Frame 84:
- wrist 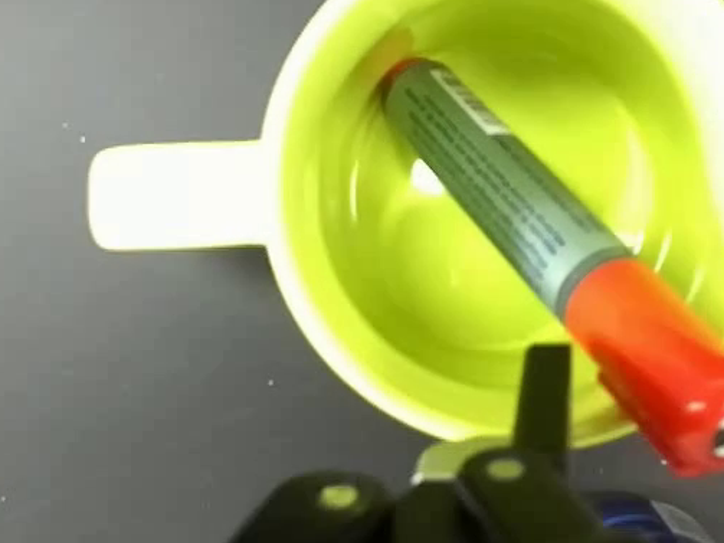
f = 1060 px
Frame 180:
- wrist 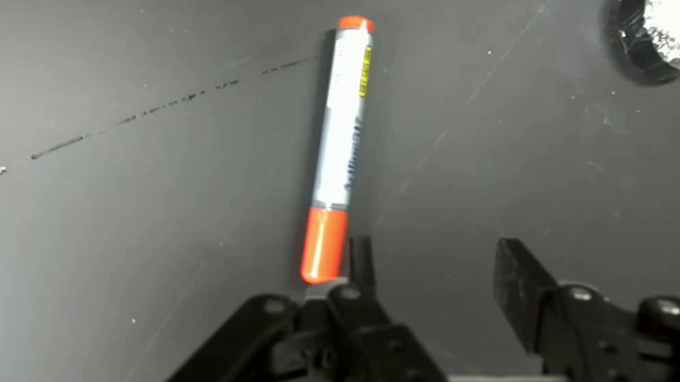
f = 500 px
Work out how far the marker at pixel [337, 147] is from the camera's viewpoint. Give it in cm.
23.8cm
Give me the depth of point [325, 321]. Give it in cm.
12.0cm
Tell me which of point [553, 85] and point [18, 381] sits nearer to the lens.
point [18, 381]
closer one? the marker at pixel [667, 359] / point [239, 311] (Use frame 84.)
the marker at pixel [667, 359]
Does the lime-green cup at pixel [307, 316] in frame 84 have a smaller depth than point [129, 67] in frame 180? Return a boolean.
true
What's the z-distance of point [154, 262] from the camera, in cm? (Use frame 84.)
26.8cm
